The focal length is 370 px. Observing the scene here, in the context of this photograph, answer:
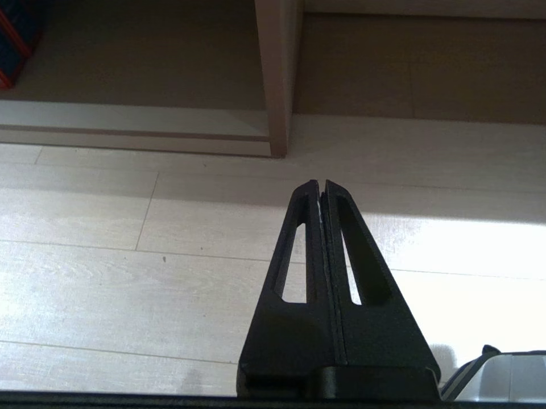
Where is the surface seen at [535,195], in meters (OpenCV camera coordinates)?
(0.565, -0.019, 0.765)

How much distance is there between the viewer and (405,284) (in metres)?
0.698

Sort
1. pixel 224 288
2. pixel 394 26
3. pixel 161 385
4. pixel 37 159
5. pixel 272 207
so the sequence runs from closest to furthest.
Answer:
1. pixel 161 385
2. pixel 224 288
3. pixel 272 207
4. pixel 37 159
5. pixel 394 26

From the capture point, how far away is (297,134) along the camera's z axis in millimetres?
887

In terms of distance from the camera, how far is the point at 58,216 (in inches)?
32.47

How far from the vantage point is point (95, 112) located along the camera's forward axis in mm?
861

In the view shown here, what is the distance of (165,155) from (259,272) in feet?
1.215

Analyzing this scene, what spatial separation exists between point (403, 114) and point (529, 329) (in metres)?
0.533

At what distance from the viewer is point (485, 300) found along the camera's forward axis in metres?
0.674

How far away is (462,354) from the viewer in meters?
0.630

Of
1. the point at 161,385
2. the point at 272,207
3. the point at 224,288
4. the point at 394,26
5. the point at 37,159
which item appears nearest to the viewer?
the point at 161,385

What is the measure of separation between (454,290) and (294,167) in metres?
0.417

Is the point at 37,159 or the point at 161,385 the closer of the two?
the point at 161,385

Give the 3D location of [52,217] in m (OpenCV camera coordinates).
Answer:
(-0.482, 0.028, 0.824)

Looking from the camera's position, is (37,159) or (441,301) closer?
(441,301)

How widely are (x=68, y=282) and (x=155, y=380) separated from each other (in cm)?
27.4

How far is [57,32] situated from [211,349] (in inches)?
35.99

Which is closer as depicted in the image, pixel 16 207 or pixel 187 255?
pixel 187 255

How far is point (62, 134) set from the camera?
0.866m

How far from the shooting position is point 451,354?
0.636 meters

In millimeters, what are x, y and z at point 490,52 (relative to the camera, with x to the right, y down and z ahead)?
(583, -408, 961)

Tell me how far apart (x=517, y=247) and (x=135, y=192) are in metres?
0.817

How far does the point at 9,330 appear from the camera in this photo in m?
0.711
